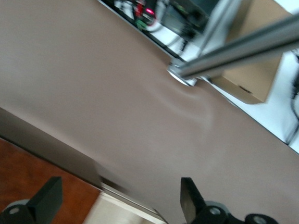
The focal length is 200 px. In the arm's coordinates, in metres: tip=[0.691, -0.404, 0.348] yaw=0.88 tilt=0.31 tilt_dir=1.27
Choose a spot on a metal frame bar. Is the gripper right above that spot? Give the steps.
Metal frame bar: at (236, 49)
Where the gripper would land: (89, 141)
Error right in the image: about 0.203 m
Error up in the image: about 0.158 m
Image right, in the arm's axes = (cos(yaw), sin(yaw)) = (cos(0.88), sin(0.88)) = (0.637, 0.771)
Image up, in the arm's axes = (-sin(yaw), cos(yaw)) = (-0.771, 0.637)
Move = error right * image right + error up * image up = 0.203 * (0.637, 0.771) + 0.158 * (-0.771, 0.637) = (0.007, 0.257) m
Goal = tip + move = (0.691, -0.404) + (0.007, 0.257) = (0.698, -0.147) m
Distance to move = sqrt(0.007^2 + 0.257^2) = 0.257 m
Lined up (within 0.02 m)? 0.257 >= 0.02, so no
